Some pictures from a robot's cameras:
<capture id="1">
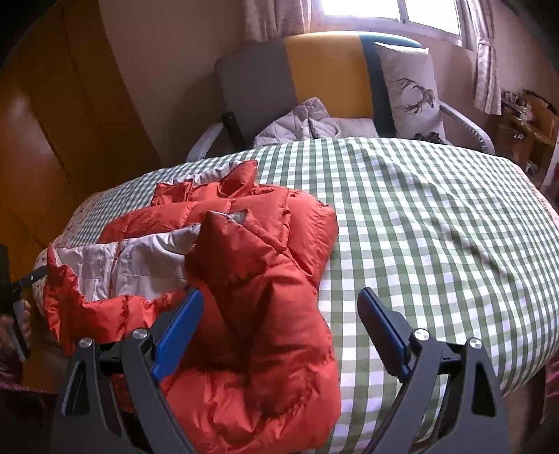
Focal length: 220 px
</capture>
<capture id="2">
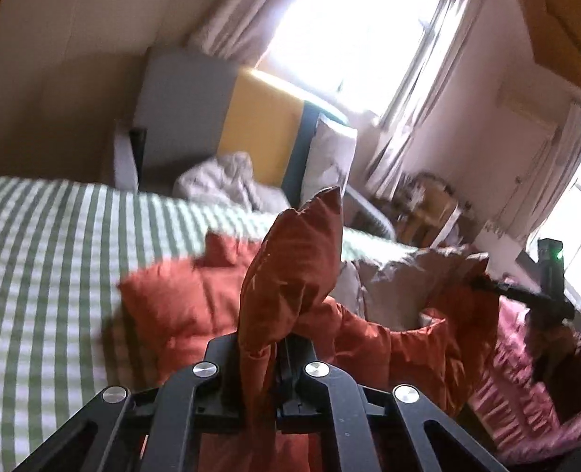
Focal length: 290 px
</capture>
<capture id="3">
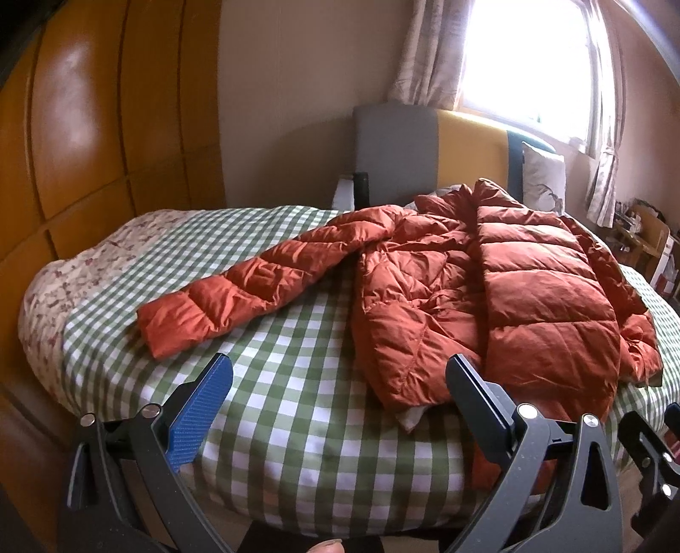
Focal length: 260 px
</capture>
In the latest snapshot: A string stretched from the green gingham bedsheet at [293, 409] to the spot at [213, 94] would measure 151 centimeters.
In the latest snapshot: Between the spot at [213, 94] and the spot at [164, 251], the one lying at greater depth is the spot at [213, 94].
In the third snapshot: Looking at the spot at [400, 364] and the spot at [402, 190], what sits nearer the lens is the spot at [400, 364].
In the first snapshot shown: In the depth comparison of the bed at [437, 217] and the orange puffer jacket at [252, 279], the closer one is the orange puffer jacket.
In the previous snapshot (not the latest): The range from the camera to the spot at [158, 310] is 27 centimeters.
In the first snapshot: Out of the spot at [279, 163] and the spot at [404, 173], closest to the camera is the spot at [404, 173].
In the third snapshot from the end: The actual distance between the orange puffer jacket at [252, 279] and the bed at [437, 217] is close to 31 centimeters.
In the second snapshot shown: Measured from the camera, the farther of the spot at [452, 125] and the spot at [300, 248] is the spot at [452, 125].
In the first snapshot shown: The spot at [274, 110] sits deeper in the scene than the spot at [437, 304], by 73 centimeters.
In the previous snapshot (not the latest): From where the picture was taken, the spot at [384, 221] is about 140 centimeters away.
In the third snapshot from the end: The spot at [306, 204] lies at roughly 25 centimeters from the camera.
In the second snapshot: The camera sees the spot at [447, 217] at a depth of 228 centimeters.
